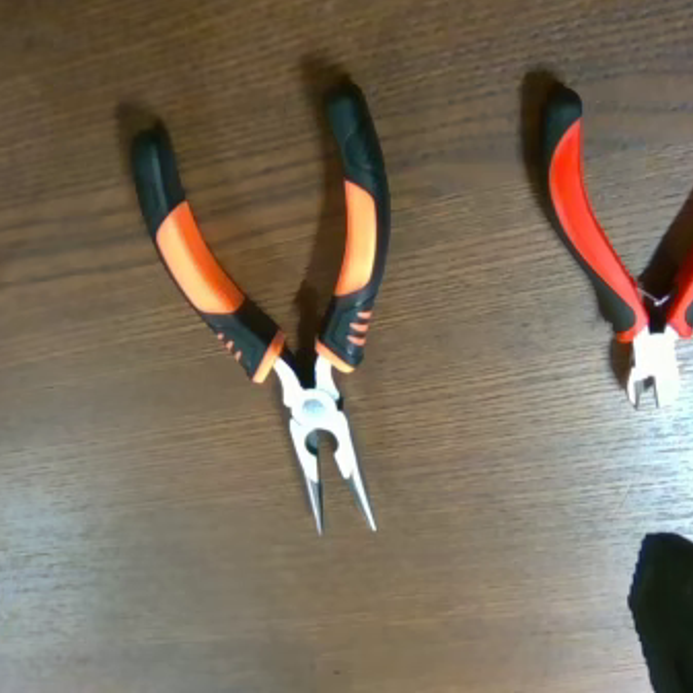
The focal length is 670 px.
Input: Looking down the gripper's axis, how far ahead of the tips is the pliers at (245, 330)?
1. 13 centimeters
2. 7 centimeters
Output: 1. 13 centimeters
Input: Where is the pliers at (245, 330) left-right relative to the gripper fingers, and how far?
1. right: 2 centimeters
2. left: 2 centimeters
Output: 2. left: 2 centimeters
